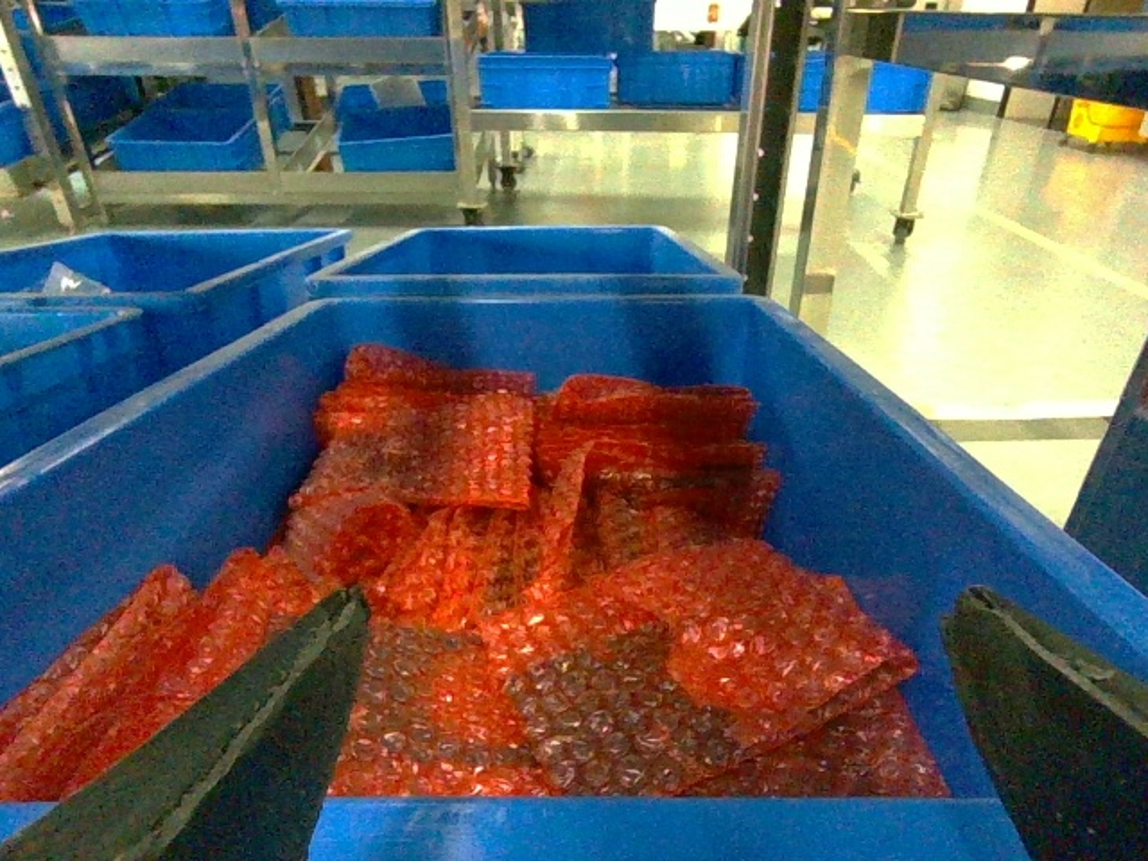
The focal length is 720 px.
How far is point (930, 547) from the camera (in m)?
0.255
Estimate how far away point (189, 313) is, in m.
0.565
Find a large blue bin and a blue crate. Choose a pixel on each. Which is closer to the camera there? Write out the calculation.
Large blue bin: at (208, 286), depth ≈ 59.6 cm
Blue crate: at (488, 259), depth ≈ 97.6 cm
Compare the depths: 59.6 < 97.6
Closer: large blue bin
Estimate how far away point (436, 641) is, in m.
0.286
